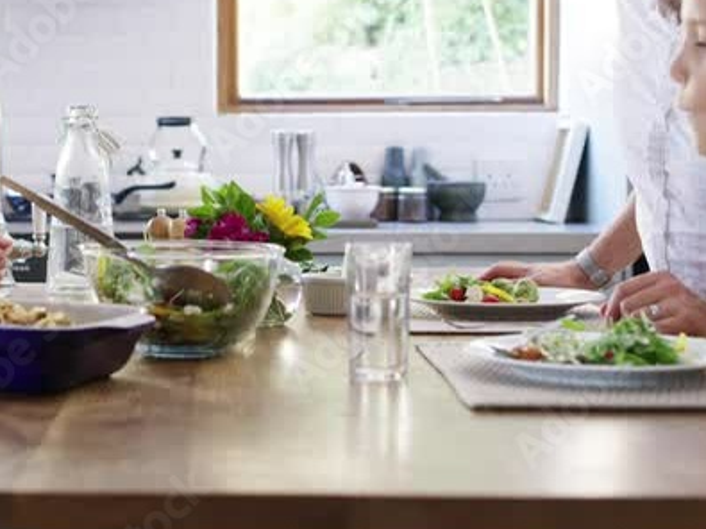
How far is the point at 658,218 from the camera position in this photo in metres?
2.52

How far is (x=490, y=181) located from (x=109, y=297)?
326cm

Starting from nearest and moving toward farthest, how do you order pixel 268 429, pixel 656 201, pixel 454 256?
pixel 268 429
pixel 656 201
pixel 454 256

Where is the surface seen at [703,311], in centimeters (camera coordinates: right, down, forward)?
(40, 5, 193)

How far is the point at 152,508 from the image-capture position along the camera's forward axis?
111 cm

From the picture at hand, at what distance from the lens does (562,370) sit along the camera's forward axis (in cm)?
160

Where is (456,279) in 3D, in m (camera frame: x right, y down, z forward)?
(0.14, 0.02, 2.35)

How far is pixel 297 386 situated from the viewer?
63.9 inches

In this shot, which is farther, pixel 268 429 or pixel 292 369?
pixel 292 369

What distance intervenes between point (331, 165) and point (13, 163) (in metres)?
0.95

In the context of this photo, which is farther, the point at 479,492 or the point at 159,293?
the point at 159,293

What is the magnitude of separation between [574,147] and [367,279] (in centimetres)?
322

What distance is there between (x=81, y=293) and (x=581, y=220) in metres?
2.83

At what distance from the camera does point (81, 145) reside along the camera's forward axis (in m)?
2.51

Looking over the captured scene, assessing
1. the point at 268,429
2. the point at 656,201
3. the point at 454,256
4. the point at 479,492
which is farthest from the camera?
the point at 454,256

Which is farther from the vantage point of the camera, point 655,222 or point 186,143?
point 186,143

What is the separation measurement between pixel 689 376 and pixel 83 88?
3.48 m

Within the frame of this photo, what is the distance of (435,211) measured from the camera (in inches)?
190

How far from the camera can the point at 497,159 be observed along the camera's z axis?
5028 millimetres

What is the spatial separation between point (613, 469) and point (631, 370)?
1.18ft

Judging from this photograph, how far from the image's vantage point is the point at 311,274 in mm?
2415

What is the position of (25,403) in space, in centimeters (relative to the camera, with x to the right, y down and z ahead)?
(-30, 13, 148)

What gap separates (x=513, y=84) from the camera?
202 inches
